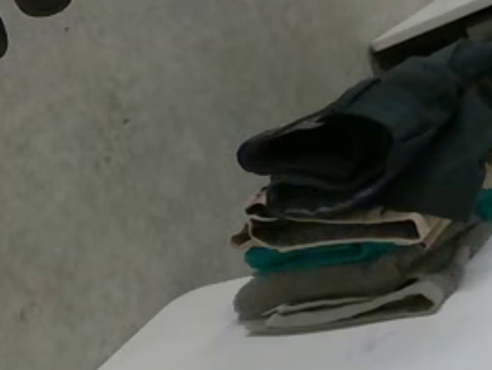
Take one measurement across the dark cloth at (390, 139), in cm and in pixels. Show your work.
Physical size ~ 11.7 cm
Opposite edges: (364, 82), (425, 214)
Size in pixels = sqrt((425 - 364)**2 + (214 - 82)**2) = 145 px
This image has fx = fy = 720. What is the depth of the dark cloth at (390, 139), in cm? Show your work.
Depth = focal length * physical size / size in pixels = 720 * 11.7 / 145 = 58.1 cm
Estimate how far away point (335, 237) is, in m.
0.63
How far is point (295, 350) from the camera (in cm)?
65.4
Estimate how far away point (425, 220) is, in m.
0.58
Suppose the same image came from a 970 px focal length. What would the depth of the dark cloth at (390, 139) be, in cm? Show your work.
Depth = focal length * physical size / size in pixels = 970 * 11.7 / 145 = 78.3 cm
